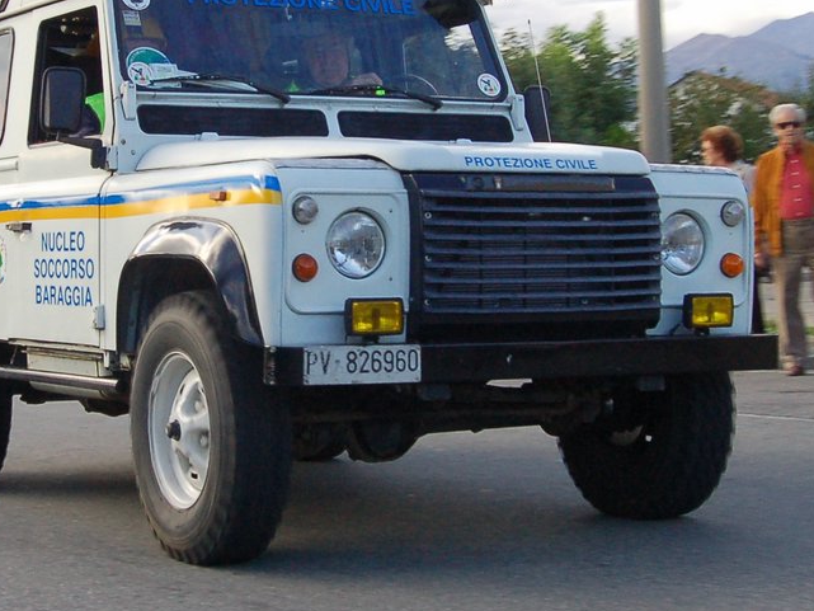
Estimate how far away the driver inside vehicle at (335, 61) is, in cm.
769.1
